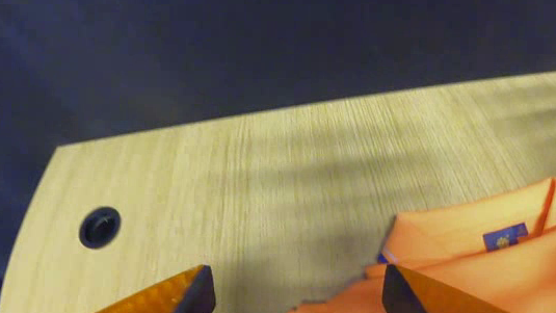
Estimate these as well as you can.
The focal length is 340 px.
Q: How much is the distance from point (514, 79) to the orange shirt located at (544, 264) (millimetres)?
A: Estimated: 264 mm.
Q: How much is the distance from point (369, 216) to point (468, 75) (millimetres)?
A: Estimated: 212 mm.
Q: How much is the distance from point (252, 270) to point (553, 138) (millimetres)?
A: Estimated: 328 mm.
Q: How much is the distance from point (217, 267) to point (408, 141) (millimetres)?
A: Estimated: 222 mm.
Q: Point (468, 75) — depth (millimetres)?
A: 313 mm, roughly.
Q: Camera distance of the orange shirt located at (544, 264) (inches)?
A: The depth is 6.9 in.
